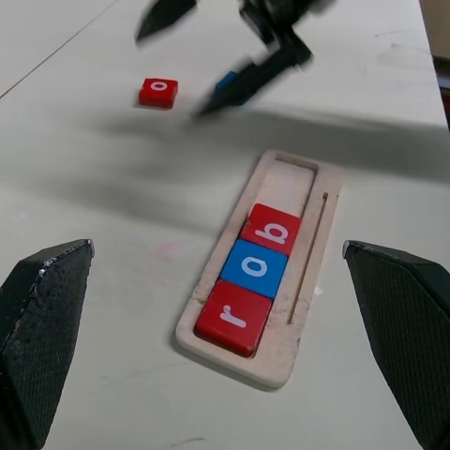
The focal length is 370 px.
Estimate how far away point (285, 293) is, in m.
0.208
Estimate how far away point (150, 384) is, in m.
0.179
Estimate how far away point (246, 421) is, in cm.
17.0
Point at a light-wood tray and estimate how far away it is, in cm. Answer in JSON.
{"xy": [298, 188], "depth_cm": 26.8}
